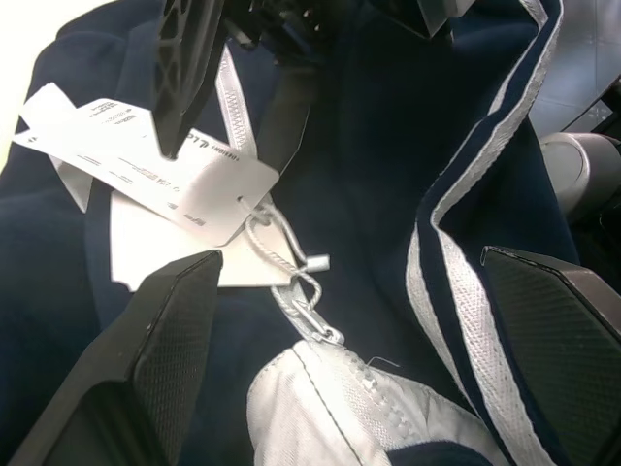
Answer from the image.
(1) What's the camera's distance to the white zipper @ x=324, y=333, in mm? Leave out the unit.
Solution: 132
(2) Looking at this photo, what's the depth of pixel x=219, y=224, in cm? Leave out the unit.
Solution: 17.2
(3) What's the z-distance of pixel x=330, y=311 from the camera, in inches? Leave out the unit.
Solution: 6.1
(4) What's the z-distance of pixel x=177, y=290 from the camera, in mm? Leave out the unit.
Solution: 72
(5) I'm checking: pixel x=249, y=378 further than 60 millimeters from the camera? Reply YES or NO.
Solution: YES.
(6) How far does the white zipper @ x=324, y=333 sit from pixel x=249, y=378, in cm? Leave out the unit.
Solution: 3.1
